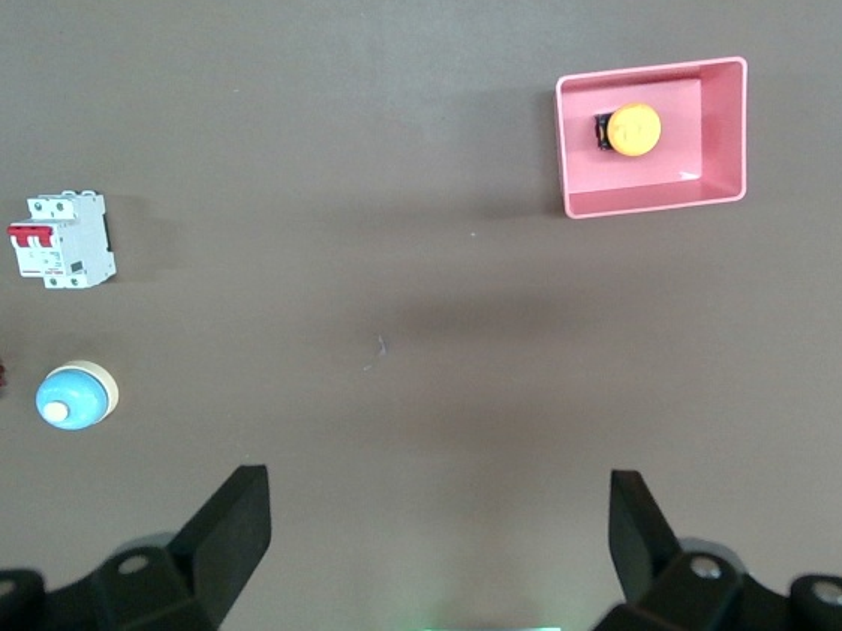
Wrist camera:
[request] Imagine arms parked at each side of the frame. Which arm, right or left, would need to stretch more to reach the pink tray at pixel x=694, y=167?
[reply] Left.
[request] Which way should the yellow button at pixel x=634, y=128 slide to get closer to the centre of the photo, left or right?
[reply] Left.
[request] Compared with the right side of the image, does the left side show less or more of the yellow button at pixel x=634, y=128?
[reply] Less.
